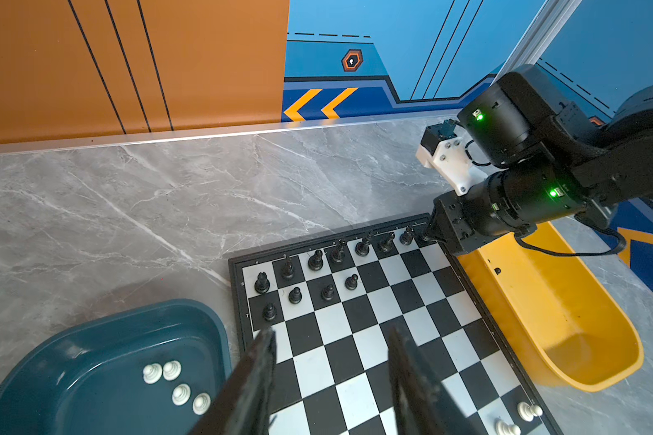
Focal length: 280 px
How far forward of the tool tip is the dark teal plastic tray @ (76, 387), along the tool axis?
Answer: About 93 millimeters along the axis.
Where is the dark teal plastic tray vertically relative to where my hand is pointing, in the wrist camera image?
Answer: A correction of 190 millimeters down.
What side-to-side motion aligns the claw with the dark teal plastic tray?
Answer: 238 millimeters left.
